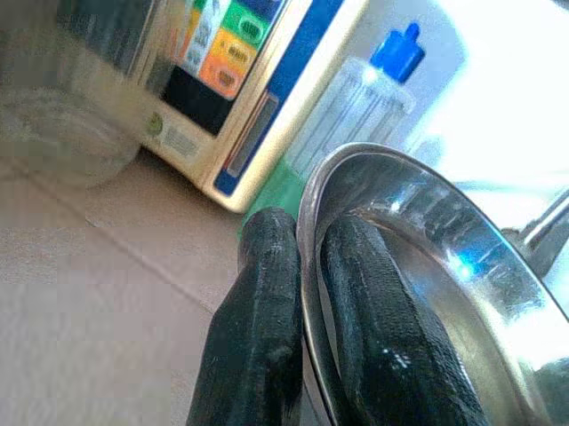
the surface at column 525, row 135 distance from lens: 39.0 cm
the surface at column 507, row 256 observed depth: 19.9 cm
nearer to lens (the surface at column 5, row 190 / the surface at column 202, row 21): The surface at column 5, row 190
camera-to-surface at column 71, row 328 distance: 16.5 cm
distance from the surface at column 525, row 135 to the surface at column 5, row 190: 47.0 cm
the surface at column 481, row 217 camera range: 19.9 cm
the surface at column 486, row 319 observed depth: 19.5 cm
